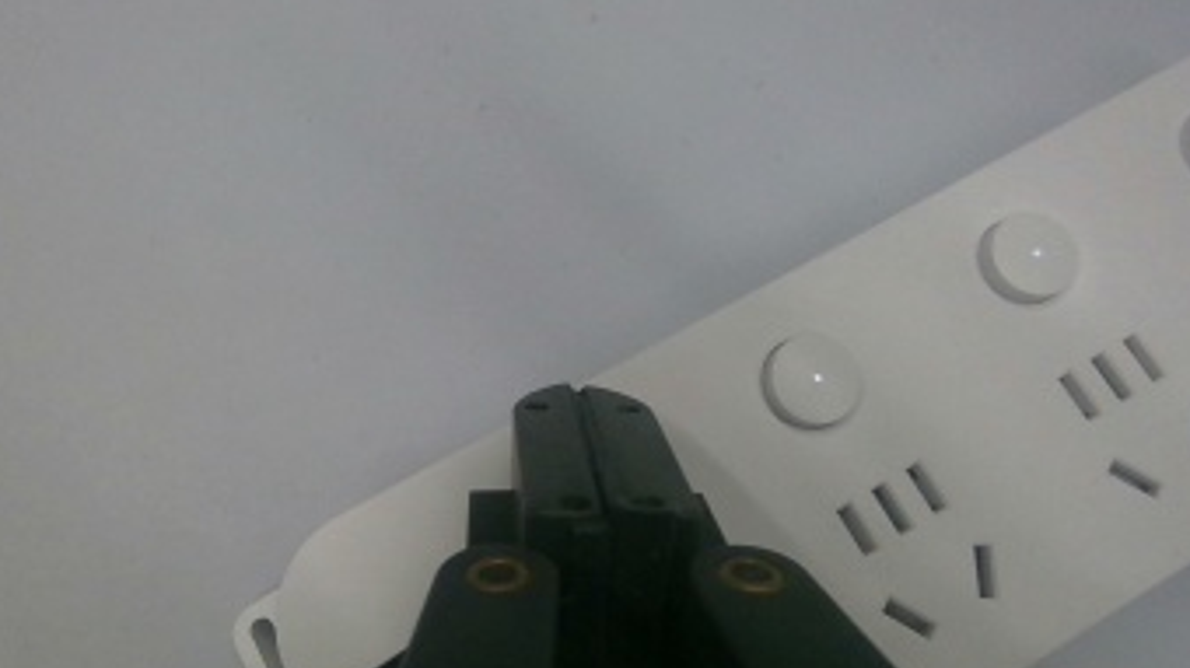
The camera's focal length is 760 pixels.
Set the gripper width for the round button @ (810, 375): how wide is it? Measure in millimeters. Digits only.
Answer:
14
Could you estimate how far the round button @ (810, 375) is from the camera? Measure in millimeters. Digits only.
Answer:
114
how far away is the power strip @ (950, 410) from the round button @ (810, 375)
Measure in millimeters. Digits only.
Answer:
22
